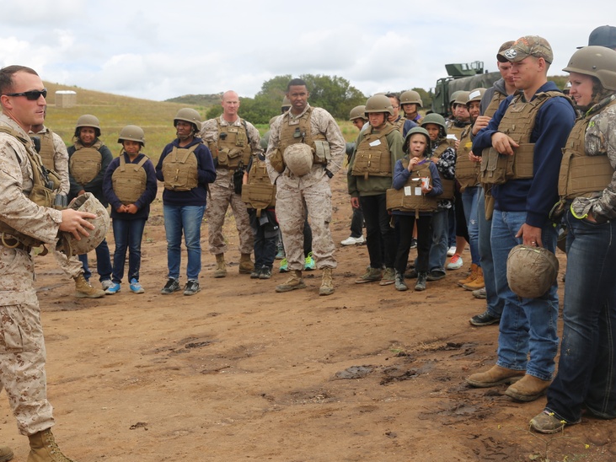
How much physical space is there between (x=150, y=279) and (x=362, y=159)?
156 inches

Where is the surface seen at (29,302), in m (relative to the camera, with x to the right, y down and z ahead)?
(-1.65, 0.42, 4.46)

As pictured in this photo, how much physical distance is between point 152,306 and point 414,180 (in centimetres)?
359

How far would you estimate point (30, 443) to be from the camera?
4442mm

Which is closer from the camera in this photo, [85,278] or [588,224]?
[588,224]

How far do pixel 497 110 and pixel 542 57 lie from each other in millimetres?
579

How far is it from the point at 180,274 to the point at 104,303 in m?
2.01

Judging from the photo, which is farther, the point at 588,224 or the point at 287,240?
the point at 287,240

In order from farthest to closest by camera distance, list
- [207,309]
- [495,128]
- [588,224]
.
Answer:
[207,309], [495,128], [588,224]

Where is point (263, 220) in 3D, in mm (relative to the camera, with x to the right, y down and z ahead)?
(-629, -148, 10725)

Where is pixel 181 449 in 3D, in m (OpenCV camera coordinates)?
(-0.80, 1.39, 4.84)

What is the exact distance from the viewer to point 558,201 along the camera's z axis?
16.1ft

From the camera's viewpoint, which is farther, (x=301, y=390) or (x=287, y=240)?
(x=287, y=240)

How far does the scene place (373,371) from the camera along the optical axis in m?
6.32

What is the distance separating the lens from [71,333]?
8.31m

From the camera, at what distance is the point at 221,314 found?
881 cm

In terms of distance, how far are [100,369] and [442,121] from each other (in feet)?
17.0

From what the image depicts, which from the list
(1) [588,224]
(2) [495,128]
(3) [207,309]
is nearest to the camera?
(1) [588,224]

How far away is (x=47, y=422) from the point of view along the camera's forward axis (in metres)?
4.45

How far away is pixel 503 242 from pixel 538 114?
96cm

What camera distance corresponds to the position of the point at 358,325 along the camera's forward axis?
307 inches

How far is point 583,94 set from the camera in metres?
4.71

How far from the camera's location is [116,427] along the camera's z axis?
5349 mm
